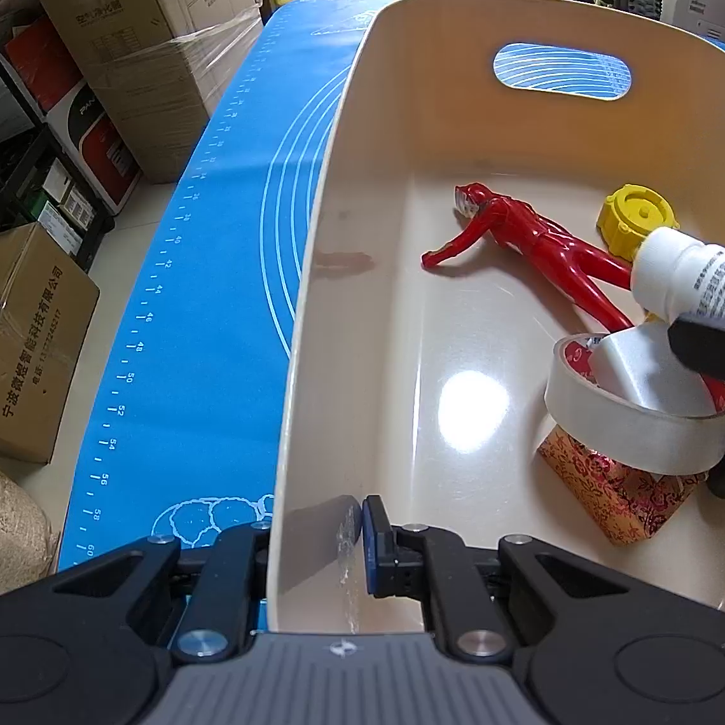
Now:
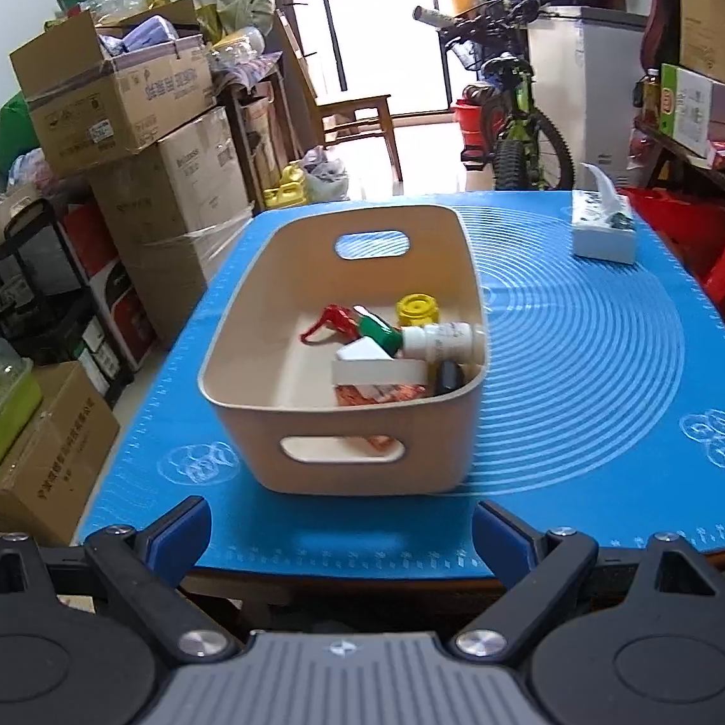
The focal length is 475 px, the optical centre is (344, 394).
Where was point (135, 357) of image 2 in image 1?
[113, 198]
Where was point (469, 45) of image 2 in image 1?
out of view
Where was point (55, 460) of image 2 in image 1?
[18, 361]
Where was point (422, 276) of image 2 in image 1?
[642, 148]
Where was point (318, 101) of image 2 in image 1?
out of view
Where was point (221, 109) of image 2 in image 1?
out of view
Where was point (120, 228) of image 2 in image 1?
[83, 44]
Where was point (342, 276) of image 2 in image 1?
[499, 120]
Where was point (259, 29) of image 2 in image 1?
out of view
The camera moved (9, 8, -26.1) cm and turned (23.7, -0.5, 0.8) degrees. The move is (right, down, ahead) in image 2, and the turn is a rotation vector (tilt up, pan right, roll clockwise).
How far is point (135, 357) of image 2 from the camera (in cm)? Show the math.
In image 1: (113, 198)
Lens distortion: too large to triangulate
Estimated depth ≈ 131.8 cm
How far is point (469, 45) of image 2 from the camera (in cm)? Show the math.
In image 1: out of view, so can't triangulate
Estimated depth ≈ 121.4 cm
